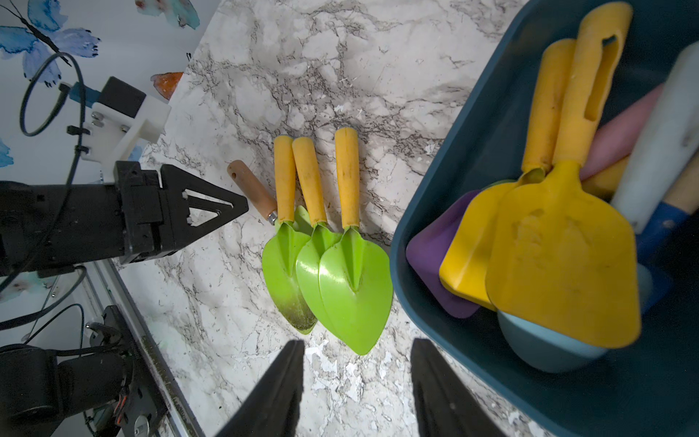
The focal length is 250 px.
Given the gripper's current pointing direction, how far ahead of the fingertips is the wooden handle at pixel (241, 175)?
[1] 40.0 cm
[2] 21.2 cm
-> 2
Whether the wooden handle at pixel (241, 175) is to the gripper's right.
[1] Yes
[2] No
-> 2
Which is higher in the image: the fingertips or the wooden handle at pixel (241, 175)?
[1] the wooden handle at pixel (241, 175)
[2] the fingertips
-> 1
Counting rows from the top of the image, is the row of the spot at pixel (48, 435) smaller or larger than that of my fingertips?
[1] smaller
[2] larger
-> 2
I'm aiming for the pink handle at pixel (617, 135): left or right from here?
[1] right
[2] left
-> 1
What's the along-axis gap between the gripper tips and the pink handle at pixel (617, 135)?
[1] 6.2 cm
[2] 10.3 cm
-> 2
